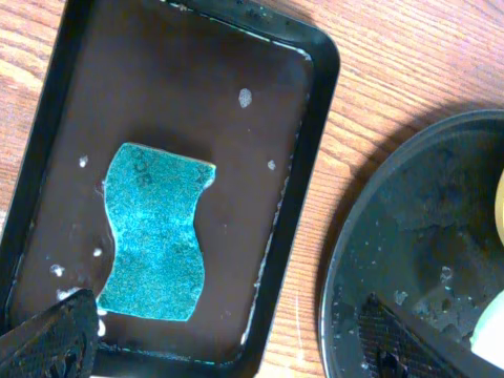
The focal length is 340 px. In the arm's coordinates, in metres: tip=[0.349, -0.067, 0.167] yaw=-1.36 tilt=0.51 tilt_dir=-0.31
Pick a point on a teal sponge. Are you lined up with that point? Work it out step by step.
Teal sponge: pixel (154, 231)
Spot straight below the gripper: (168, 229)
Error right in the image ≈ -0.009 m
Error up in the image ≈ -0.001 m
Image right, in the arm's axes = (cos(yaw), sin(yaw)) = (cos(-1.36), sin(-1.36)) = (0.209, -0.978)
Image up, in the arm's axes = (-sin(yaw), cos(yaw)) = (0.978, 0.209)
Move = error right × image right + error up × image up = -0.009 × (0.209, -0.978) + (-0.001) × (0.978, 0.209) = (-0.003, 0.009) m
Target = tip + move = (0.349, -0.067) + (-0.003, 0.009) = (0.346, -0.058) m
Distance to move = √((-0.003)² + 0.009²) = 0.009 m
Lined up (within 0.02 m)? 0.009 < 0.02, so yes
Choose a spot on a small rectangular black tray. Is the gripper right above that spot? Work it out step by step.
Small rectangular black tray: pixel (207, 63)
Spot straight below the gripper: (168, 229)
Error right in the image ≈ 0.030 m
Error up in the image ≈ 0.127 m
Image right, in the arm's axes = (cos(yaw), sin(yaw)) = (cos(-1.36), sin(-1.36)) = (0.209, -0.978)
Image up, in the arm's axes = (-sin(yaw), cos(yaw)) = (0.978, 0.209)
Move = error right × image right + error up × image up = 0.030 × (0.209, -0.978) + 0.127 × (0.978, 0.209) = (0.130, -0.003) m
Target = tip + move = (0.349, -0.067) + (0.130, -0.003) = (0.479, -0.070) m
Distance to move = √(0.130² + (-0.003)²) = 0.130 m
Lined up (within 0.02 m)? 0.130 ≥ 0.02, so no
